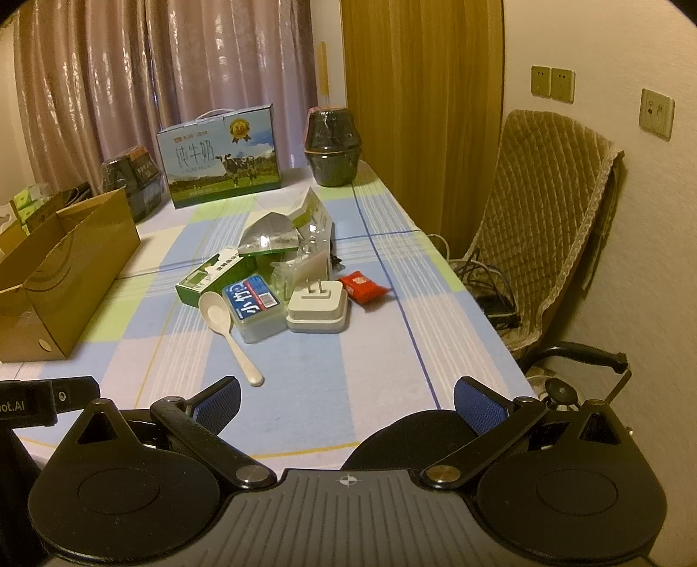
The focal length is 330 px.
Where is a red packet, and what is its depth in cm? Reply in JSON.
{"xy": [361, 288], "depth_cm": 37.3}
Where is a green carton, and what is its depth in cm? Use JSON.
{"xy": [226, 268], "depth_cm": 42.0}
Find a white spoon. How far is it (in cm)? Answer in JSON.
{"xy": [214, 309], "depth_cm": 38.3}
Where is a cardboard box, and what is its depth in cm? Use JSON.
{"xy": [221, 154], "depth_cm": 64.8}
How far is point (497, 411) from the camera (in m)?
0.094
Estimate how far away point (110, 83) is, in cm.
107.0
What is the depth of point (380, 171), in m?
0.914
